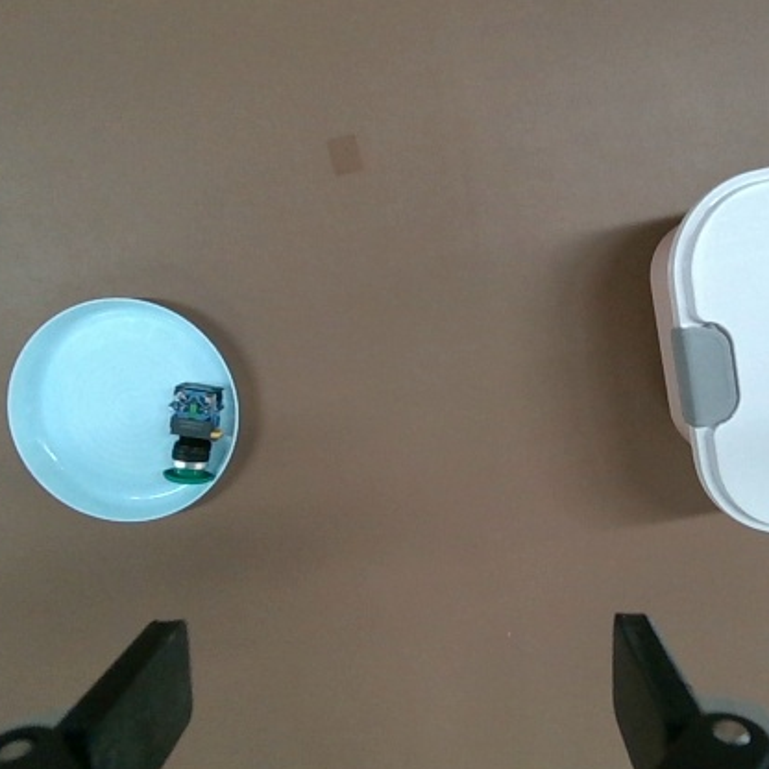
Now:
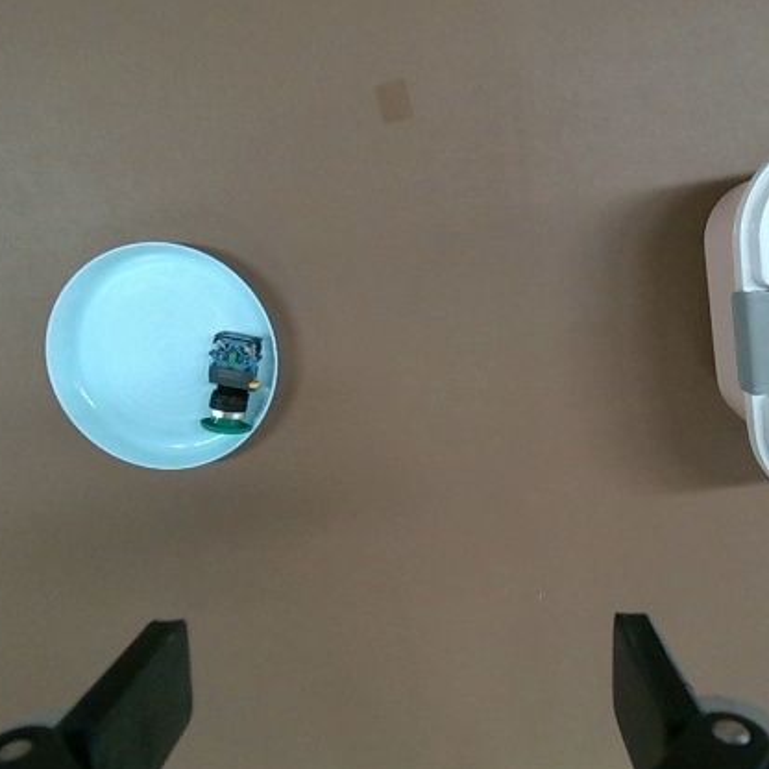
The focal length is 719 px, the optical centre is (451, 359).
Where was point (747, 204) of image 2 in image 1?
[679, 243]
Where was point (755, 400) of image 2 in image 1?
[698, 432]
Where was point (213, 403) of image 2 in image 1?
[175, 454]
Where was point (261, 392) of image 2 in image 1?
[223, 441]
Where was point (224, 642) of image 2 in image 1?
[193, 694]
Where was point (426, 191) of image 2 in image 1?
[379, 239]
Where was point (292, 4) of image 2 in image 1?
[244, 66]
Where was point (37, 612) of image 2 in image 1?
[2, 673]
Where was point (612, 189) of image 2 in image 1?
[559, 231]
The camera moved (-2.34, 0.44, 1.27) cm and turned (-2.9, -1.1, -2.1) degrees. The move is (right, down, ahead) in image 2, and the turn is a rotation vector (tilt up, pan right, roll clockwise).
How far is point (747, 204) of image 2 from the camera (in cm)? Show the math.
In image 1: (679, 243)
Lens distortion: small
Corrected for the turn = (679, 243) rotated by (2.9, 1.1, 2.1) degrees = (701, 213)
Disparity in x = 701 − 747 = -46 px
Pixels from centre = 701 − 451 = 250 px
Depth = (focal length × move right − pixels from centre × move ahead) / disparity = (719 × (-2.34) − 250 × 1.27) / (-46) = (-1682.46 − 317.5) / (-46) = -1999.96 / (-46) = 43.5 cm
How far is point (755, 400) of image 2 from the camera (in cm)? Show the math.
In image 1: (698, 432)
Lens distortion: small
Corrected for the turn = (698, 432) rotated by (2.9, 1.1, 2.1) degrees = (710, 405)
Disparity in x = 710 − 755 = -45 px
Pixels from centre = 710 − 451 = 259 px
Depth = (focal length × move right − pixels from centre × move ahead) / disparity = (719 × (-2.34) − 259 × 1.27) / (-45) = (-1682.46 − 328.93) / (-45) = -2011.39 / (-45) = 44.7 cm
